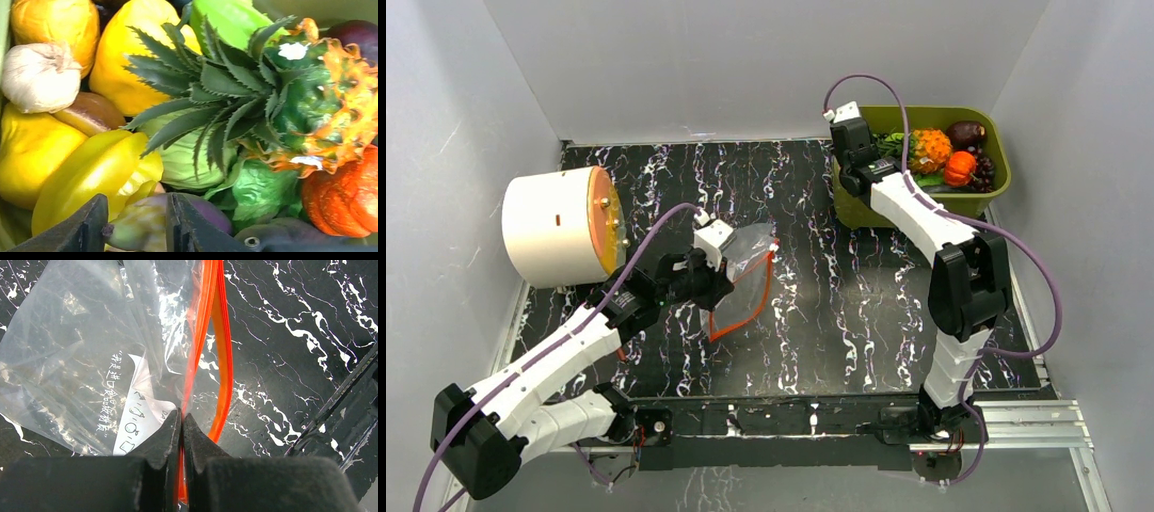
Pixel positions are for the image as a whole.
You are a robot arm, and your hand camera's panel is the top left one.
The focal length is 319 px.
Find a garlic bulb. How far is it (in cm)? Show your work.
Pixel: (39, 75)
Edge pixels: (41, 43), (41, 112)
Size in the image = 112 - 43 = 69 px
True size ~ 4.1 cm
Distance from the camera = focal length * true size / size in the image = 319 * 4.1 / 69 = 19.0 cm
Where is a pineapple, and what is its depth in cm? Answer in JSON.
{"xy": [312, 101], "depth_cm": 18.6}
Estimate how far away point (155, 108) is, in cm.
18.2
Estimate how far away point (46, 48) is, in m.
0.190
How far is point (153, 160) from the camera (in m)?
0.205
